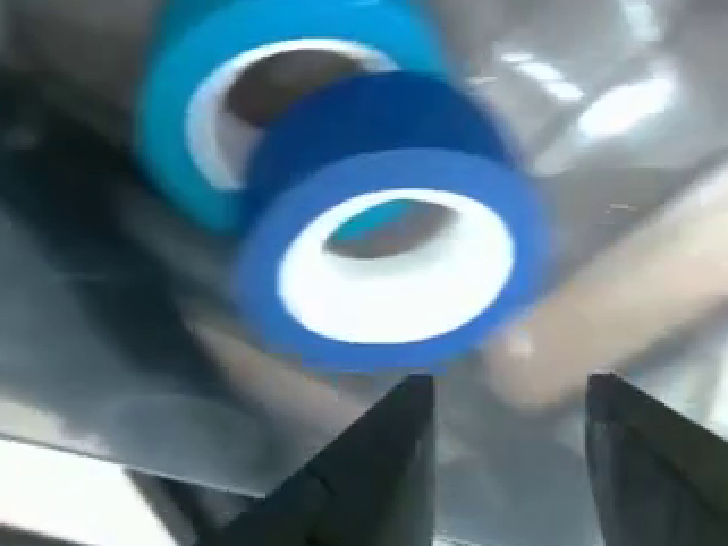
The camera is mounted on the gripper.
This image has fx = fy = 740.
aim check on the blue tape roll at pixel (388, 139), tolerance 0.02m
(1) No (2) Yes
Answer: (1)
